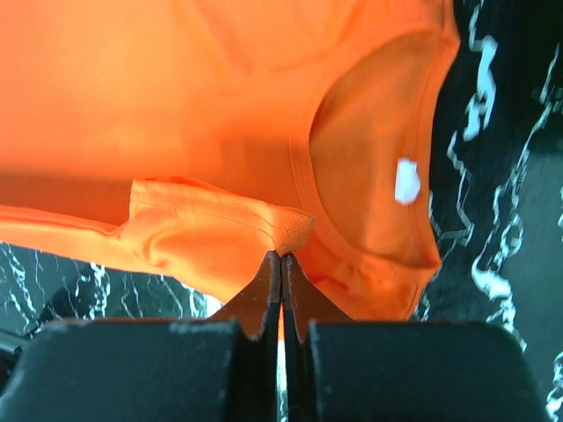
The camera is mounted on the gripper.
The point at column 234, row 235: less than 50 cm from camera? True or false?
true
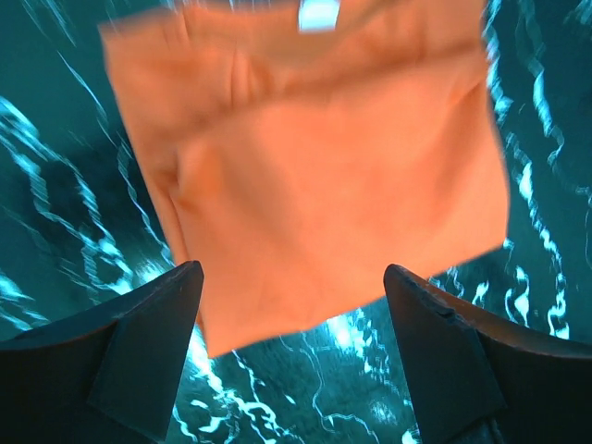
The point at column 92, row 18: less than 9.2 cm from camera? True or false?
false
